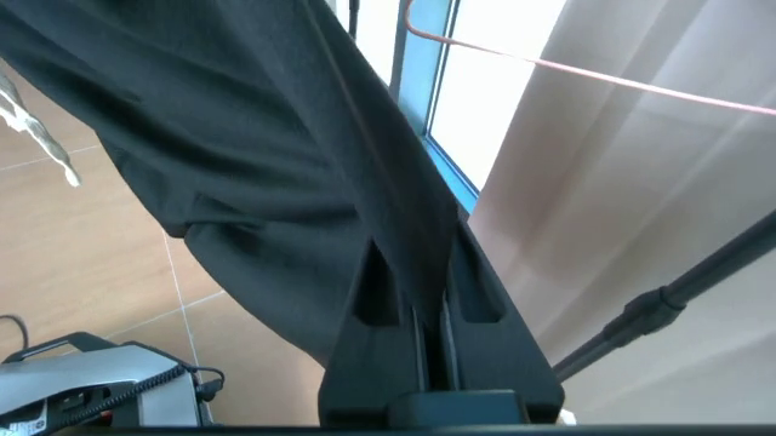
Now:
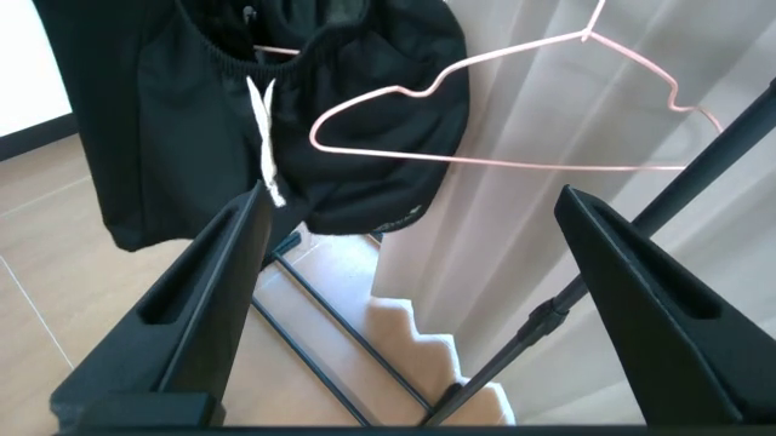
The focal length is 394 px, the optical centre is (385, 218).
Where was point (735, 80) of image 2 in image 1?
out of view
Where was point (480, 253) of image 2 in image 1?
[582, 251]
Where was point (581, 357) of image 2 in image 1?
[686, 405]
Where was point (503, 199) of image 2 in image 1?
[624, 186]
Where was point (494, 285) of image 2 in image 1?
[590, 293]
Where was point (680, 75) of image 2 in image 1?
out of view
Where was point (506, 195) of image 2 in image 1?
[629, 181]
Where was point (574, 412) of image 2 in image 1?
out of view
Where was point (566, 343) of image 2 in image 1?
[670, 383]
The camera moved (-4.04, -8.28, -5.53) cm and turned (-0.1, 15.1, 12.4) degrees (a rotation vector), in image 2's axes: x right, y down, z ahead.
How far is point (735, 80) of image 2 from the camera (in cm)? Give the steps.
In image 1: out of view, so can't triangulate
Estimated depth: about 44.3 cm
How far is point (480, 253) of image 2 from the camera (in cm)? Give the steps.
In image 1: (582, 251)
Lens distortion: small
Corrected for the turn = (582, 251) rotated by (0.1, -15.1, -12.4) degrees = (468, 219)
Disparity in y = 219 - 253 = -34 px
Pixels from centre = 219 - 218 = 1 px
Depth = (focal length * move down - pixels from centre * move ahead) / disparity = (394 * (-8.28) - 1 * (-5.53)) / (-34) = (-3262.32 - (-5.53)) / (-34) = -3256.79 / (-34) = 95.8 cm
